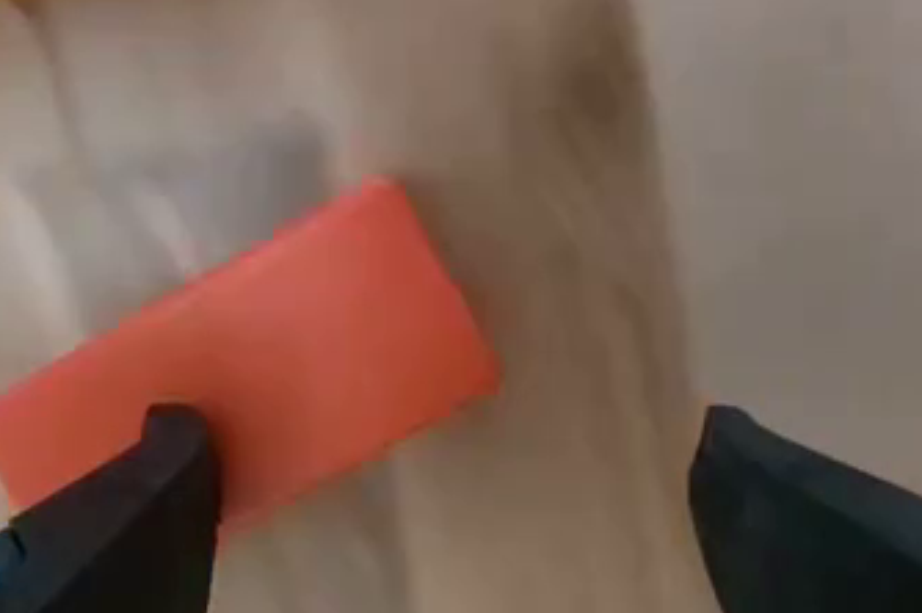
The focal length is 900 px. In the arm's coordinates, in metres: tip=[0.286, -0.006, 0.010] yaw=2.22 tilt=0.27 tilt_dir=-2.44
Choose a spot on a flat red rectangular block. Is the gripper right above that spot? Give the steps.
Flat red rectangular block: at (266, 363)
Going straight down, the gripper lands at: (451, 459)
Error right in the image: about -0.021 m
Error up in the image: about 0.014 m
Image right, in the arm's axes = (cos(yaw), sin(yaw)) = (cos(2.22), sin(2.22)) = (-0.605, 0.797)
Image up, in the arm's axes = (-sin(yaw), cos(yaw)) = (-0.797, -0.605)
Move = error right * image right + error up * image up = -0.021 * (-0.605, 0.797) + 0.014 * (-0.797, -0.605) = (0.002, -0.025) m
Target = tip + move = (0.286, -0.006) + (0.002, -0.025) = (0.288, -0.031) m
Length of the move = sqrt(0.002^2 + (-0.025)^2) = 0.025 m
Lined up (within 0.02 m)? 0.025 >= 0.02, so no
